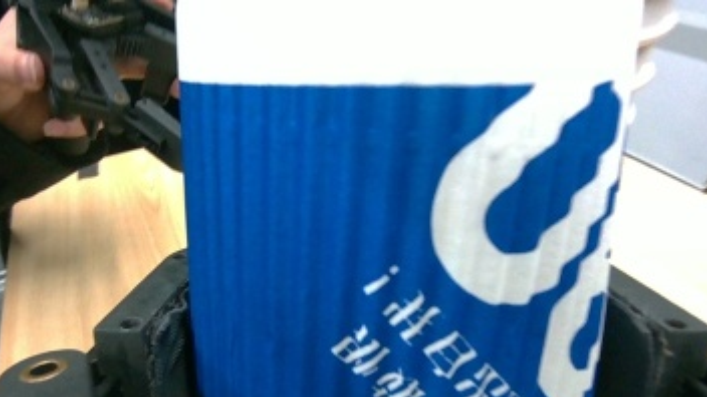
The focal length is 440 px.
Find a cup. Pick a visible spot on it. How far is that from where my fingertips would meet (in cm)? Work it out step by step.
Where the fingertips would meet: at (375, 265), depth ≈ 11.2 cm
Cup: at (396, 261), depth ≈ 5.0 cm
Forward = object depth - fingertip depth = 5.0 - 11.2 = -6.2 cm
Right of the fingertips ≈ -0.2 cm
Down from the fingertips ≈ -0.4 cm
Straight-line distance = √(forward² + right² + down²) = √((-6.2)² + (-0.2)² + (-0.4)²) = 6.2 cm
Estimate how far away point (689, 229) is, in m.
0.38
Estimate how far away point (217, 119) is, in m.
0.05
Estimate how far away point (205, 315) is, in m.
0.07
